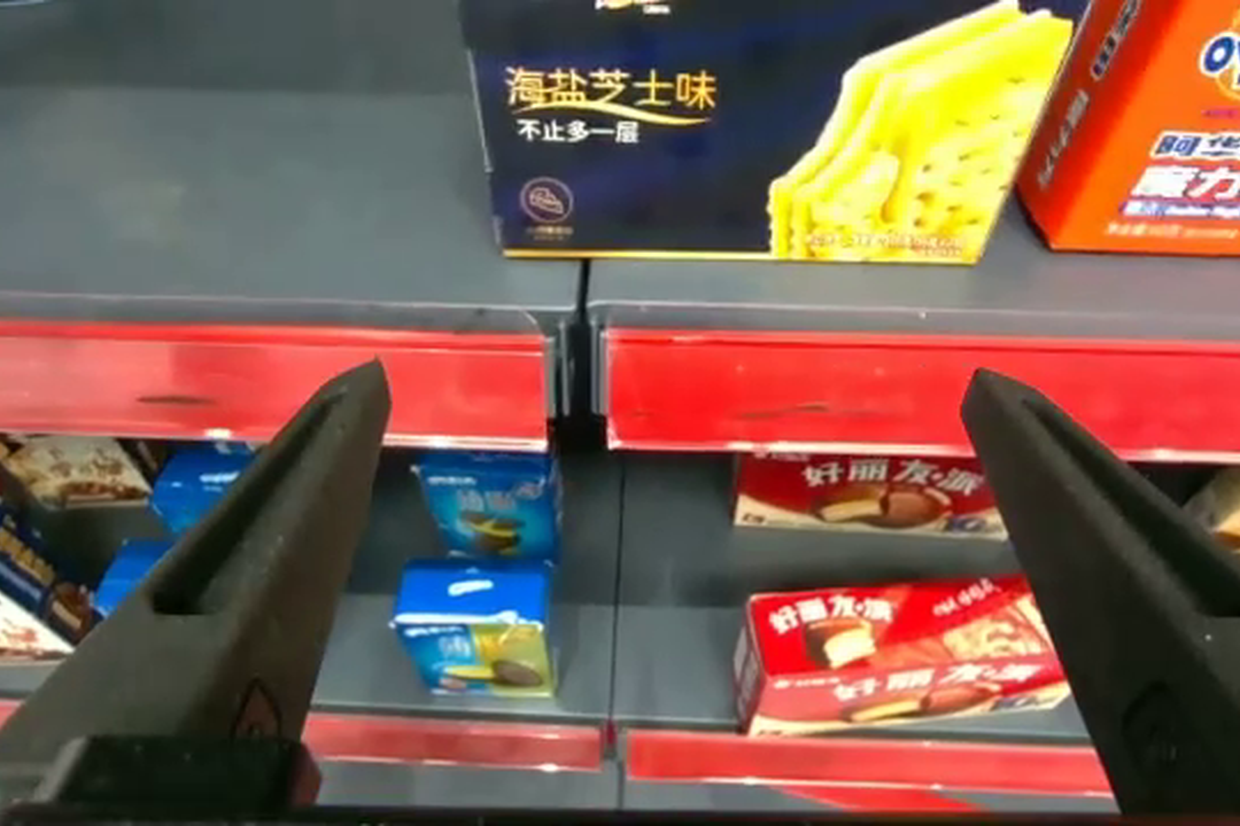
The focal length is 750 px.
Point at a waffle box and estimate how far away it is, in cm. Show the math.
Location: (781, 129)
Edges: (483, 131), (1029, 131)
Span in pixels = 1029 - 483 = 546 px
Physical span ≈ 15.6 cm
Distance from the camera = focal length * physical span / span in pixels = 750 * 15.6 / 546 = 21.4 cm
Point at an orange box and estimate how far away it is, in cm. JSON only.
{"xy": [1195, 159], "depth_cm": 21.9}
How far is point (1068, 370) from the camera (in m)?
0.228
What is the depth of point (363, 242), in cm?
25.9
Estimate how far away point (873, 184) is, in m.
0.225
